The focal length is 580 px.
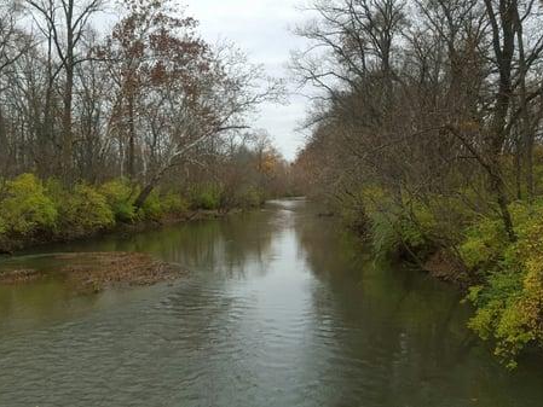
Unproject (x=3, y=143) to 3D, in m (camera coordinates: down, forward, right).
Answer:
(-3.36, 32.30, -14.92)

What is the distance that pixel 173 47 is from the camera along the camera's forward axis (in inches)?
1371

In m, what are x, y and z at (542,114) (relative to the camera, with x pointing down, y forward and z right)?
(-2.49, 15.95, 7.54)

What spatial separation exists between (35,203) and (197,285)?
37.6 feet

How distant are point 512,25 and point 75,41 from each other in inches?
993

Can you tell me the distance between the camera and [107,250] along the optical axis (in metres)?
25.3

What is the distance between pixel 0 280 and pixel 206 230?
62.6ft

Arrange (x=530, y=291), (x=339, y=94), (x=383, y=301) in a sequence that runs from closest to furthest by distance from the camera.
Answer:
1. (x=530, y=291)
2. (x=383, y=301)
3. (x=339, y=94)

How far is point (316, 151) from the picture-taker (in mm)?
30466

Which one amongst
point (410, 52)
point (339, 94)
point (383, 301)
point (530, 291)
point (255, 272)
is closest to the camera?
point (530, 291)

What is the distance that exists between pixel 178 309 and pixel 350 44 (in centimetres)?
2193

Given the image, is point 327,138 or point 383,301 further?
point 327,138

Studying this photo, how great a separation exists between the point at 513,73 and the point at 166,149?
25.3 m

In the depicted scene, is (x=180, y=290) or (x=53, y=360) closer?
(x=53, y=360)

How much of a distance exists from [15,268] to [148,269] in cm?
448

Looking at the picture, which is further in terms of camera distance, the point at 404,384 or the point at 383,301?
the point at 383,301

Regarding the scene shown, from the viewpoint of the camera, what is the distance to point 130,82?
3357 cm

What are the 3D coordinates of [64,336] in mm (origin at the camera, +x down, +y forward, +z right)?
(2571, 11213, -3995)

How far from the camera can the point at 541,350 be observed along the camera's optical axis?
1001cm

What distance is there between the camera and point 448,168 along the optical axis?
14.9 m

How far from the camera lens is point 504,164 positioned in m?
14.2

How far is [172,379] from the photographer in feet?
29.3

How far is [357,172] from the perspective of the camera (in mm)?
18973
